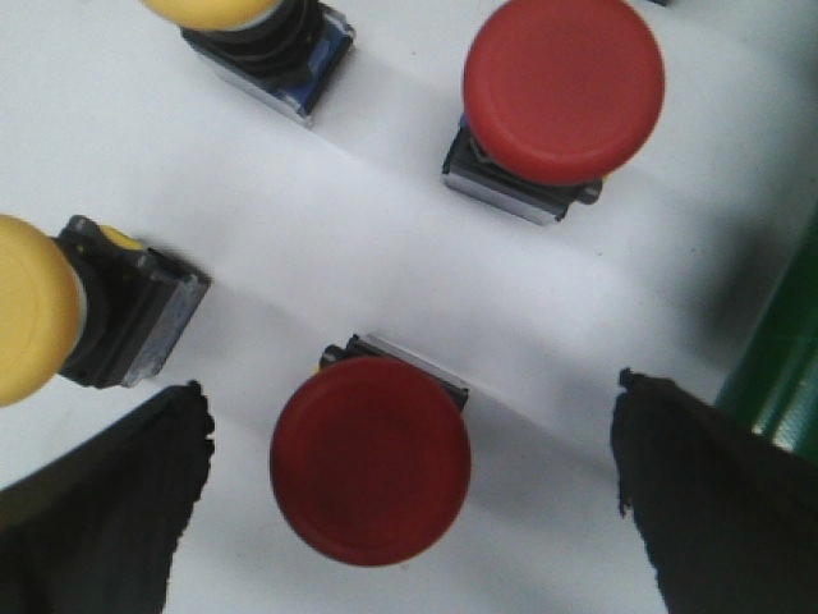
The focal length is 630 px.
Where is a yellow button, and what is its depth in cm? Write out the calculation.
Location: (38, 282)
Edges: (40, 232), (40, 386)
Size in pixels = 386 - 232 = 154 px
Real size ~ 3.0 cm
Distance from the camera = focal length * real size / size in pixels = 630 * 3.0 / 154 = 12.3 cm
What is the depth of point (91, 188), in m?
0.198
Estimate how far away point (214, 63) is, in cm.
17.7
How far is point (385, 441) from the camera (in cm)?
11.8
